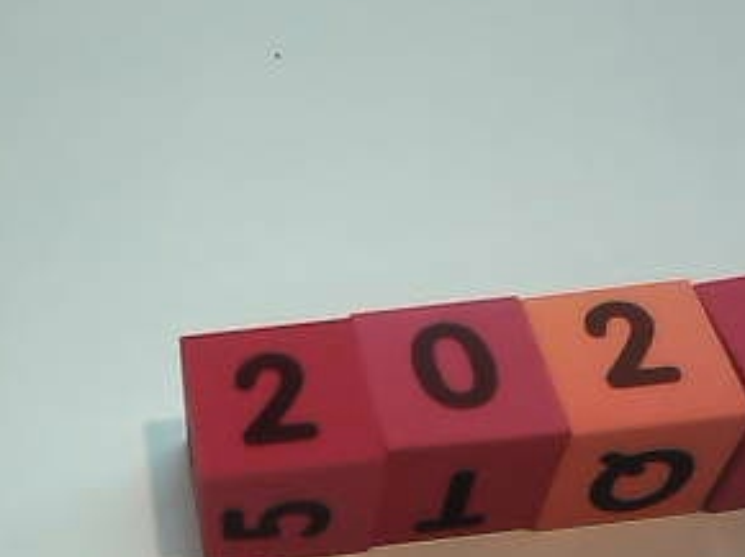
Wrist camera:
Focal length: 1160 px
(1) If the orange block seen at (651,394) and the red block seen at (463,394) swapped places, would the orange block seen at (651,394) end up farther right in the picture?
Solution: no
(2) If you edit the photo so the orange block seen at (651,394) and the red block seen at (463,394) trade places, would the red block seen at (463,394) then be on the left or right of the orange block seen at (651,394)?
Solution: right
